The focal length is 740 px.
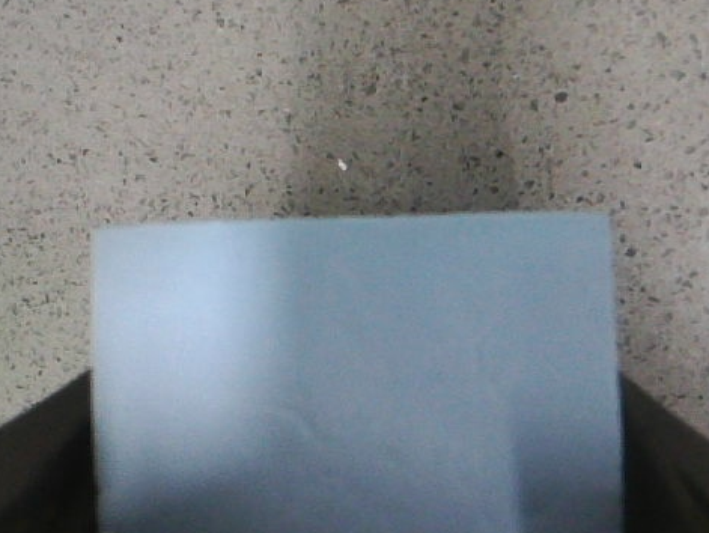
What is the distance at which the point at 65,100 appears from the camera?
0.867ft

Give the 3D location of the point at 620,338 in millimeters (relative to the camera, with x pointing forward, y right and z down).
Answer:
(200, 72, 19)

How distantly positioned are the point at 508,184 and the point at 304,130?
0.219 feet

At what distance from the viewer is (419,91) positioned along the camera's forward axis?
0.218 metres

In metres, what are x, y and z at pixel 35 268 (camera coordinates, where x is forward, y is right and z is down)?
(0.270, -0.114, 0.001)

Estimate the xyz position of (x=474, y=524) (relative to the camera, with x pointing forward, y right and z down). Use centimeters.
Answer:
(8.3, 1.3, 2.8)

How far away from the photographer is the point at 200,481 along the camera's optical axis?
0.084 metres

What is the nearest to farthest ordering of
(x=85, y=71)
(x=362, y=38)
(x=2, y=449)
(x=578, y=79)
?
(x=2, y=449) < (x=578, y=79) < (x=362, y=38) < (x=85, y=71)

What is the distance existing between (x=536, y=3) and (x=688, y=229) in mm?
76

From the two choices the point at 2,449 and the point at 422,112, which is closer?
the point at 2,449

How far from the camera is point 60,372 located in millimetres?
267

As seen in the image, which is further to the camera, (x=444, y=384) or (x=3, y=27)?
(x=3, y=27)

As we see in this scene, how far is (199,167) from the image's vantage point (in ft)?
0.806

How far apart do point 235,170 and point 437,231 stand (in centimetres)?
16.8

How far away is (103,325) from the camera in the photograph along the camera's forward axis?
8.4 centimetres

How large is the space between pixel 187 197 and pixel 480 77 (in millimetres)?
104

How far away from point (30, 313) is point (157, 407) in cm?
20.9

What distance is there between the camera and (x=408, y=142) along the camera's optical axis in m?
0.220

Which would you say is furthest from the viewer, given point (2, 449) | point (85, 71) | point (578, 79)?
point (85, 71)

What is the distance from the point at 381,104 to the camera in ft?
0.730

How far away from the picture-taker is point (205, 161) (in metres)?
0.245

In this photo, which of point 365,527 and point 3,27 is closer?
point 365,527

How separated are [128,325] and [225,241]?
0.014 metres
